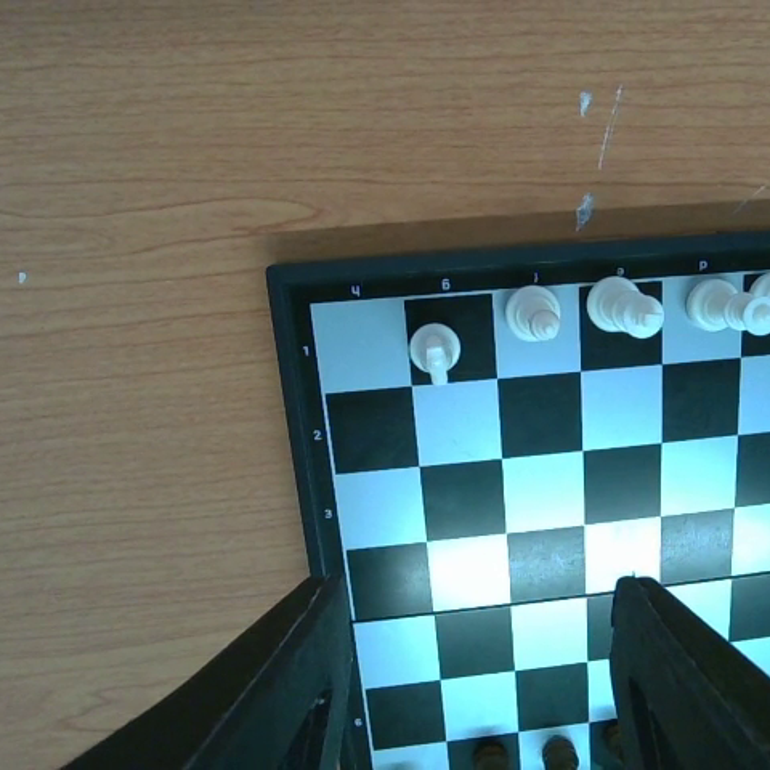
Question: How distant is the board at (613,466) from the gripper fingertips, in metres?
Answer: 0.159

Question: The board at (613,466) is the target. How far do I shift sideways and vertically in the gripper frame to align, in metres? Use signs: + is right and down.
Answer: (0.051, 0.059)

